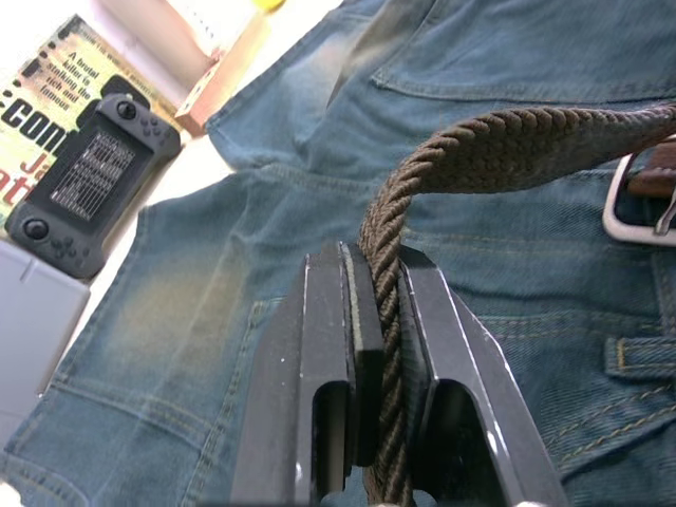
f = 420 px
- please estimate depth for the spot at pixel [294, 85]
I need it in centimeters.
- Depth: 41.8 cm.
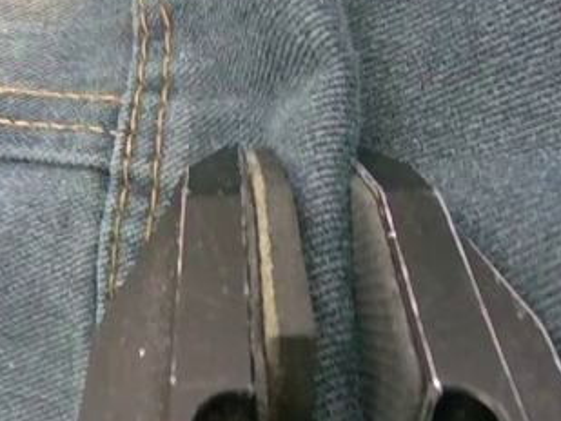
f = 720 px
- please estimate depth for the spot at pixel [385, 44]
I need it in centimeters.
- Depth: 9.8 cm.
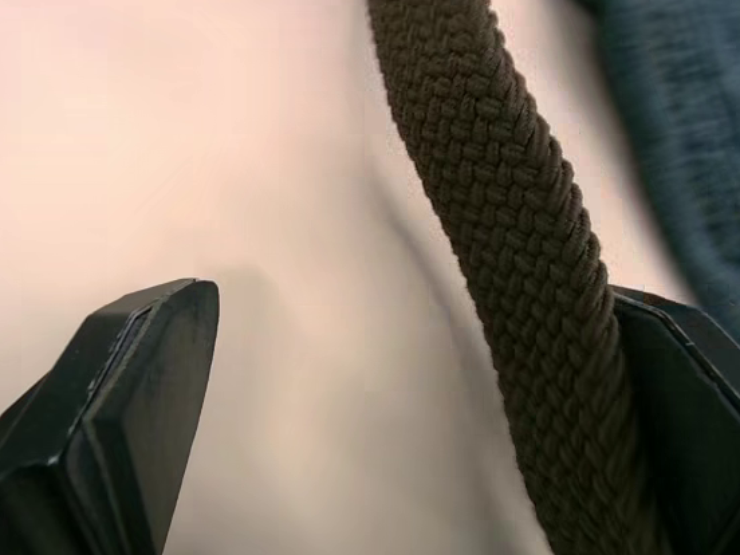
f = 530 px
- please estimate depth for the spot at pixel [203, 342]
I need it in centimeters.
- Depth: 8.6 cm.
